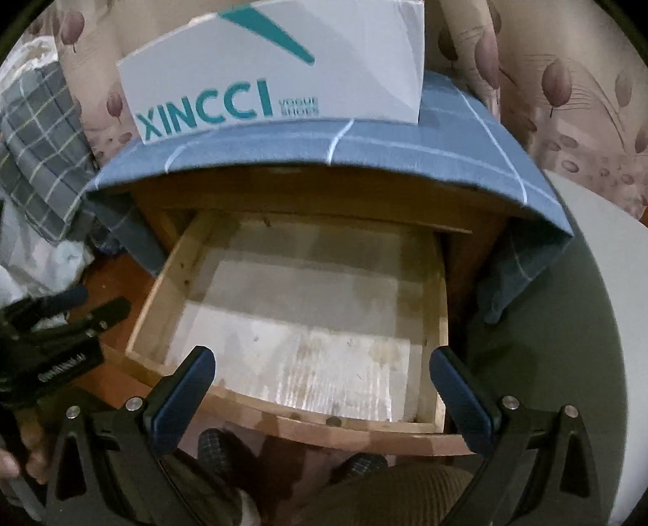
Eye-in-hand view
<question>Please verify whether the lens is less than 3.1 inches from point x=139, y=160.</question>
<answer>no</answer>
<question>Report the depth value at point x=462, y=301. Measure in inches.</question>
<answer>12.0</answer>
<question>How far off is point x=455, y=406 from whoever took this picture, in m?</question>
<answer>0.075</answer>
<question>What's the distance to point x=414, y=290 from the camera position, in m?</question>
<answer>0.340</answer>
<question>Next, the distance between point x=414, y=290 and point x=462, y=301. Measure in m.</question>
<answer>0.071</answer>
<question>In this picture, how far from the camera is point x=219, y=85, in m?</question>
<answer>0.166</answer>
